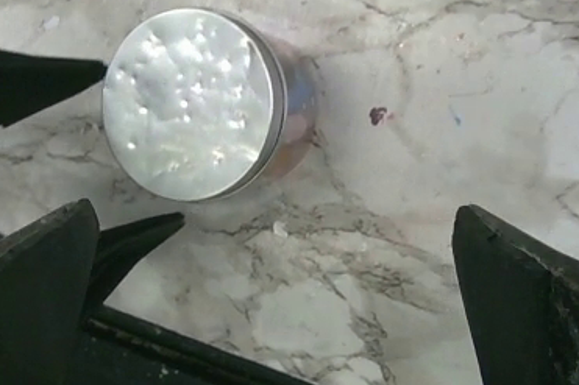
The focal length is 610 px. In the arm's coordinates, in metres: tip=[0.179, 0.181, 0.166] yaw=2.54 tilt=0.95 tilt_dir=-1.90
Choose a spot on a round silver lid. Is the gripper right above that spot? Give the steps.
Round silver lid: at (191, 88)
Spot straight below the gripper: (397, 192)
Error right in the picture ~ -0.072 m
Error up in the picture ~ 0.046 m
Picture right, in the arm's axes = (cos(yaw), sin(yaw)) = (cos(2.54), sin(2.54)) = (-0.824, 0.566)
Picture up, in the arm's axes = (-sin(yaw), cos(yaw)) = (-0.566, -0.824)
Move = error right * picture right + error up * picture up = -0.072 * (-0.824, 0.566) + 0.046 * (-0.566, -0.824) = (0.033, -0.079) m
Goal = tip + move = (0.179, 0.181) + (0.033, -0.079) = (0.212, 0.102) m
Length of the move = sqrt(0.033**2 + (-0.079)**2) = 0.086 m
Lined up (within 0.02 m)? 0.086 >= 0.02, so no
